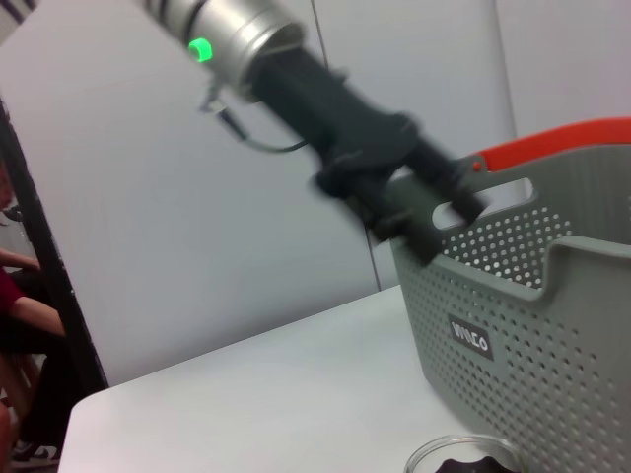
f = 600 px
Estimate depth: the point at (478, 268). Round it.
0.60 m.
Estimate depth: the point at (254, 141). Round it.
0.77 m.
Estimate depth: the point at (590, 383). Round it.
0.31 m.
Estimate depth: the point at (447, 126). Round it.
0.84 m.
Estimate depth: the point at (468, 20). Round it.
0.81 m.
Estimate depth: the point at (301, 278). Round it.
0.83 m.
